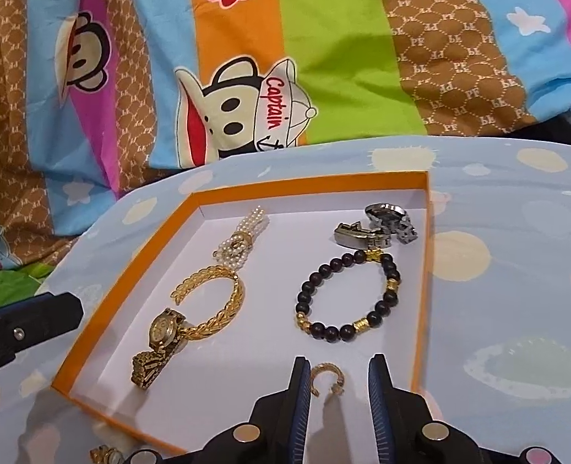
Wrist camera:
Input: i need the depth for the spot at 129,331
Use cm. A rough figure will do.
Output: Maybe 23 centimetres.
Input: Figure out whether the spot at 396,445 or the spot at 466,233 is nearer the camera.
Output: That's the spot at 396,445.
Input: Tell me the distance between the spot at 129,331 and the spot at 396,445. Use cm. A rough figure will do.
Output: Estimated: 22 centimetres.
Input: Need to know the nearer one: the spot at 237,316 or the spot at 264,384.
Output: The spot at 264,384 is in front.
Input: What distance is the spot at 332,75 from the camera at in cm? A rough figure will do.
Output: About 43 centimetres from the camera.
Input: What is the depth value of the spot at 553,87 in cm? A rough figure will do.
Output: Around 28 centimetres.
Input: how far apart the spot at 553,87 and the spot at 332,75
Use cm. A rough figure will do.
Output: Around 29 centimetres, point to point.
